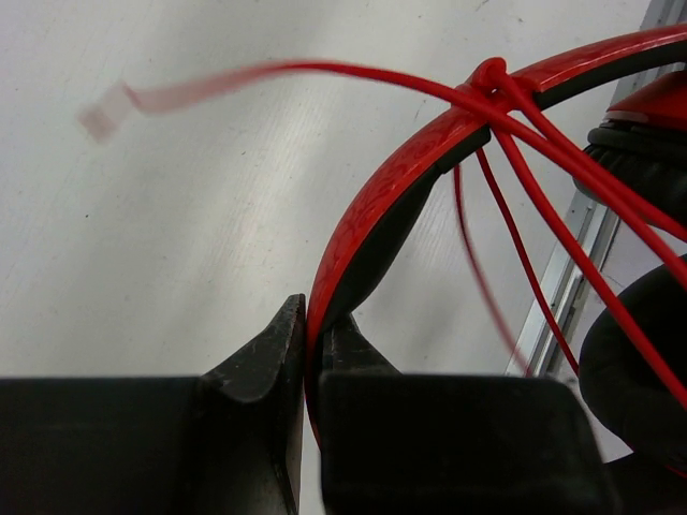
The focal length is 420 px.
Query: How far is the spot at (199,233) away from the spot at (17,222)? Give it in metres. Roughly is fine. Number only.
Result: 0.13
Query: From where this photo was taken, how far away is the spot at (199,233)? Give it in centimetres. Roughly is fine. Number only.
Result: 33
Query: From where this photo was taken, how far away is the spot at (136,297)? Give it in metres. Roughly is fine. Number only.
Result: 0.32
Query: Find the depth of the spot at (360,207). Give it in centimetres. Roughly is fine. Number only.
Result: 11
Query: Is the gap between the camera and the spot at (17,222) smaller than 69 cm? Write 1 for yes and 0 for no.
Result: 1
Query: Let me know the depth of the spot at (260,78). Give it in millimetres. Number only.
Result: 335
